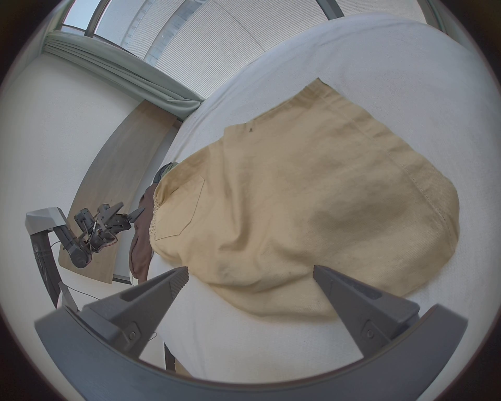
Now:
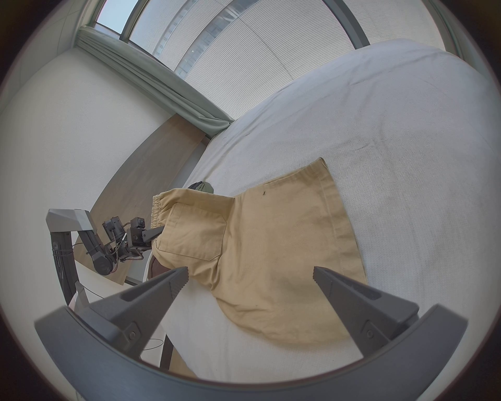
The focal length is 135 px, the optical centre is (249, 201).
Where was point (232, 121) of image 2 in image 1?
[202, 101]
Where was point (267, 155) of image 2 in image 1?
[229, 121]
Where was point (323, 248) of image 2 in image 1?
[280, 198]
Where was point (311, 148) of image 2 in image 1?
[271, 103]
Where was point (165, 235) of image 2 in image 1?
moved
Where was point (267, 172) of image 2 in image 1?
hidden
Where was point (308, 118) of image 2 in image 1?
[271, 79]
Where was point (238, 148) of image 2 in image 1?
[205, 123]
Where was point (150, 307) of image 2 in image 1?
on the gripper
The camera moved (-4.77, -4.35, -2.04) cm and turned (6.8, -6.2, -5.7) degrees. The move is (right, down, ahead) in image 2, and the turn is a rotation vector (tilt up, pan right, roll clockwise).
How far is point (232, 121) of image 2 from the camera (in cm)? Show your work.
In image 1: (202, 101)
Lens distortion: too large to triangulate
Depth ≈ 116.5 cm
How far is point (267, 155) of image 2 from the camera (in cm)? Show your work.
In image 1: (229, 121)
Lens distortion: too large to triangulate
Depth ≈ 37.4 cm
